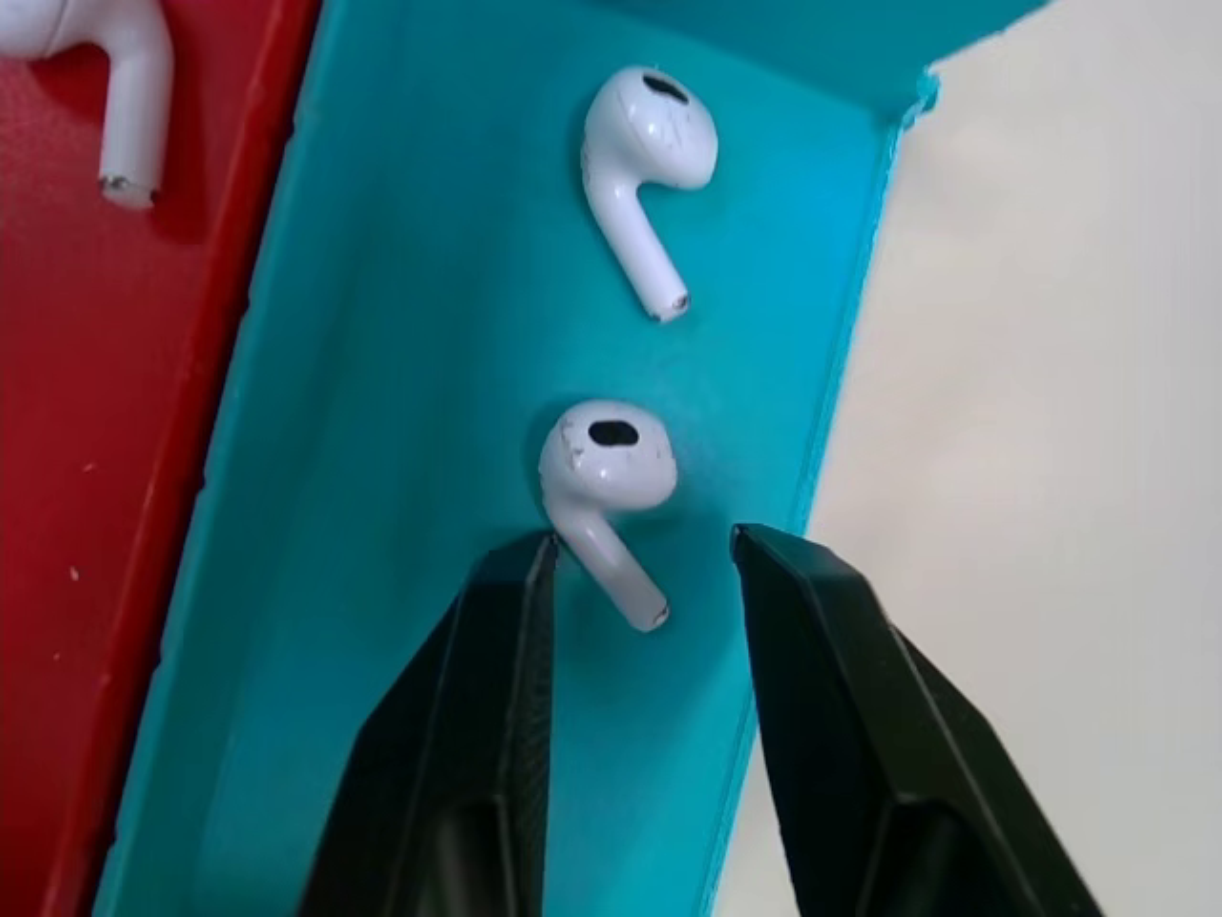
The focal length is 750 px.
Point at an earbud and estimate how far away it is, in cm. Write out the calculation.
Position in the image: (608, 459)
Endpoints: (601, 585), (612, 402)
Apparent span = √((612 - 601)² + (585 - 402)²) = 183 px
Physical span ≈ 2.6 cm
Depth = focal length · physical span / apparent span = 750 · 2.6 / 183 = 10.7 cm
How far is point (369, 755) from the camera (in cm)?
6.1
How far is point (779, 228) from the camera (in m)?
0.12
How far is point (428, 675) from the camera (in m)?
0.07
